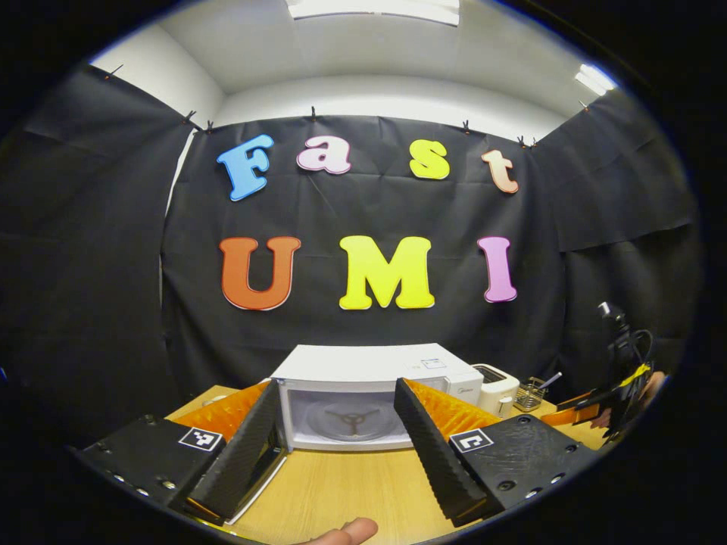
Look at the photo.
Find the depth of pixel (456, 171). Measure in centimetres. 94.9cm
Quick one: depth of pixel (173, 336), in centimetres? 67.2cm
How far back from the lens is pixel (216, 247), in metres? 0.765m
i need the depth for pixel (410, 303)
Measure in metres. 0.842m
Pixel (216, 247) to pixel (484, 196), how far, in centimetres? 109.9cm
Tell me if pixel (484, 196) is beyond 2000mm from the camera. nope
